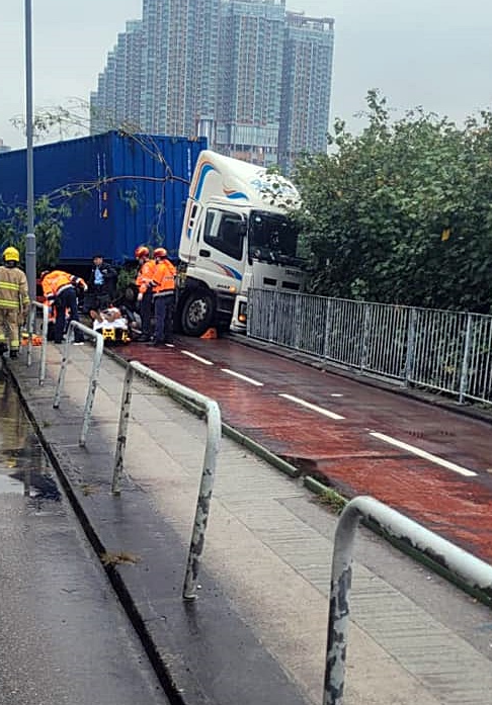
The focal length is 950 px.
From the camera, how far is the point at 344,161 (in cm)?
1749

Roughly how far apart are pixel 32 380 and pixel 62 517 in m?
6.99

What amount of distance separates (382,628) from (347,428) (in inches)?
233

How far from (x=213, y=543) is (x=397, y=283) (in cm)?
983

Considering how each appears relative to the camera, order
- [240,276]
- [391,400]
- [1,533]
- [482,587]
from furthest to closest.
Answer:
[240,276] → [391,400] → [1,533] → [482,587]

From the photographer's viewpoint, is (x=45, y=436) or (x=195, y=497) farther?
(x=45, y=436)

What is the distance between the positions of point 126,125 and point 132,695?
19773 millimetres

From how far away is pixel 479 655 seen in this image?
14.3 feet

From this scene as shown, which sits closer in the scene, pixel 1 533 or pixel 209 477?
pixel 209 477

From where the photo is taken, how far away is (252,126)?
37724mm

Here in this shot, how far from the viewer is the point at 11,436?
9.85 metres

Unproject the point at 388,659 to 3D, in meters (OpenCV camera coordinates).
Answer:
(0.63, 1.36, 4.26)

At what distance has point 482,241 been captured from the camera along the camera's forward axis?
1232 cm

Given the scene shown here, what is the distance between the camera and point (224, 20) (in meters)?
43.3

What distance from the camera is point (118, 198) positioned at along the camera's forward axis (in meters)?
21.4

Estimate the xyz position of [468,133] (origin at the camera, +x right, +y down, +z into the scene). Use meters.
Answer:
(3.35, -3.32, 14.31)

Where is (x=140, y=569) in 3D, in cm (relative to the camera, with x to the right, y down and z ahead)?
(-60, 124, 543)

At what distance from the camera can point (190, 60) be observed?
41.0m

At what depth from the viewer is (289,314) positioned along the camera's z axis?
730 inches

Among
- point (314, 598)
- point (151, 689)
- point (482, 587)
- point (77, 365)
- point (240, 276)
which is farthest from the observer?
point (240, 276)

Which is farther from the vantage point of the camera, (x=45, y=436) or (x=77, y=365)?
(x=77, y=365)

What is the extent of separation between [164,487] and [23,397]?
203 inches

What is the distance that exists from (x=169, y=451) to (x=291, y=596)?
400 cm
